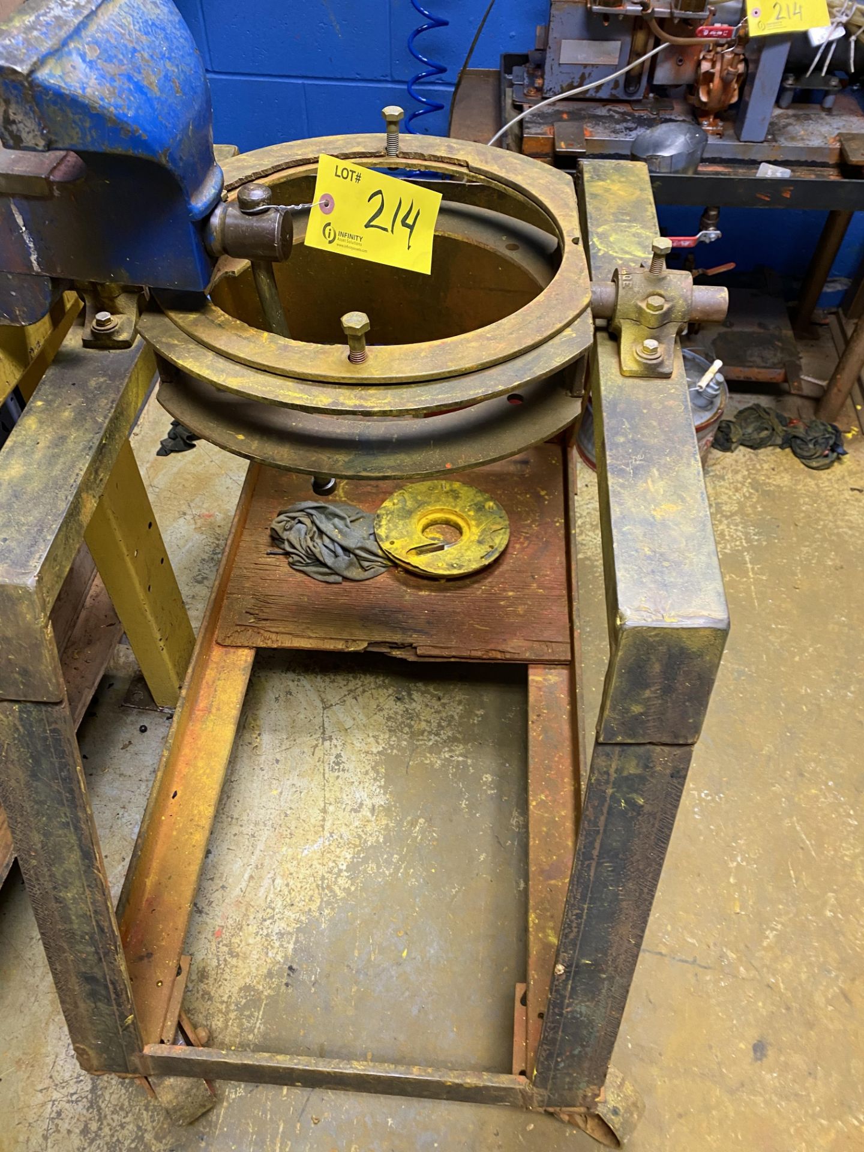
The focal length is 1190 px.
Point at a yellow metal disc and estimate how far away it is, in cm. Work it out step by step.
Location: (443, 528)
Opposite edges: (375, 523), (509, 533)
Apparent span = √((509 − 375)² + (533 − 523)²) = 134 px
Physical span ≈ 20.8 cm
Distance from the camera = focal length × physical span ÷ apparent span = 1190 × 20.8 ÷ 134 = 184.7 cm
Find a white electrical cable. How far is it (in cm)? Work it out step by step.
Location: (577, 91)
Opposite edges: (488, 144), (706, 41)
Apparent span = √((706 − 488)² + (144 − 41)²) = 241 px
Physical span ≈ 41.8 cm
Distance from the camera = focal length × physical span ÷ apparent span = 1190 × 41.8 ÷ 241 = 206.4 cm
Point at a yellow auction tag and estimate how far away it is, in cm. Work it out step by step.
Location: (372, 216)
Opposite edges: (315, 194), (431, 240)
Apparent span = √((431 − 315)² + (240 − 194)²) = 125 px
Physical span ≈ 13.8 cm
Distance from the camera = focal length × physical span ÷ apparent span = 1190 × 13.8 ÷ 125 = 131.4 cm
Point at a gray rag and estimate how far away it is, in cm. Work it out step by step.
Location: (330, 542)
Opposite edges: (273, 522), (389, 561)
Apparent span = √((389 − 273)² + (561 − 522)²) = 122 px
Physical span ≈ 19.0 cm
Distance from the camera = focal length × physical span ÷ apparent span = 1190 × 19.0 ÷ 122 = 185.3 cm
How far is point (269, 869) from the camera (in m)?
1.758
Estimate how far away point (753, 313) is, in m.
2.541
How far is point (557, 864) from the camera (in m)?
1.566
